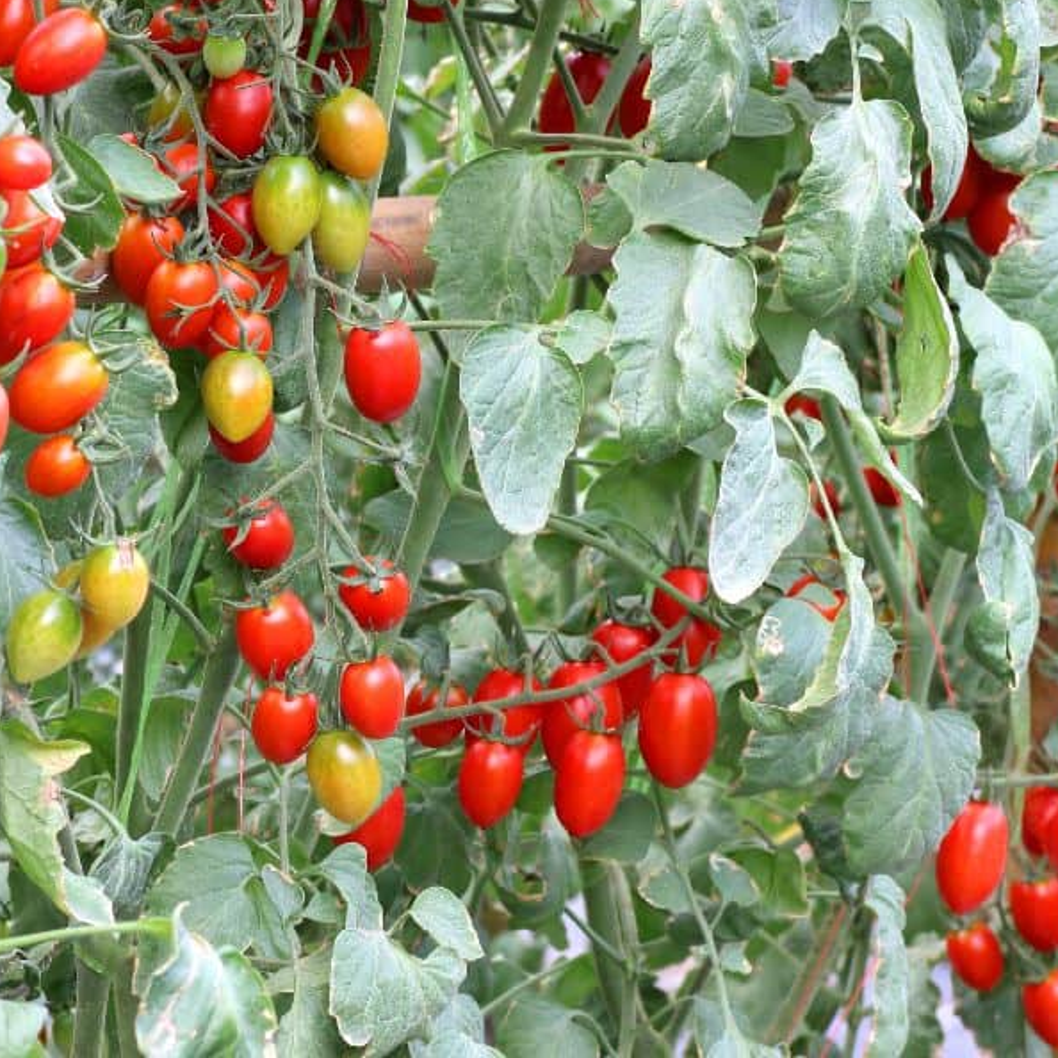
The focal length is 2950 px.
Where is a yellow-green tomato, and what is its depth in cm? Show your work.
Position in the image: (344, 775)
Endpoints: (326, 732), (360, 821)
Size in the image = sqrt((360 - 326)**2 + (821 - 732)**2) = 95 px
Physical size ~ 3.3 cm
Distance from the camera = focal length * physical size / size in the image = 2950 * 3.3 / 95 = 102.5 cm
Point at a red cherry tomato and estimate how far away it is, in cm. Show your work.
Position in the image: (677, 729)
Endpoints: (670, 786), (684, 674)
Size in the image = sqrt((684 - 670)**2 + (786 - 674)**2) = 113 px
Physical size ~ 4.3 cm
Distance from the camera = focal length * physical size / size in the image = 2950 * 4.3 / 113 = 112.3 cm
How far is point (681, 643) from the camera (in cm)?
115.6
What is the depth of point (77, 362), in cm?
87.8
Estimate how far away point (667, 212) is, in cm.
102.5
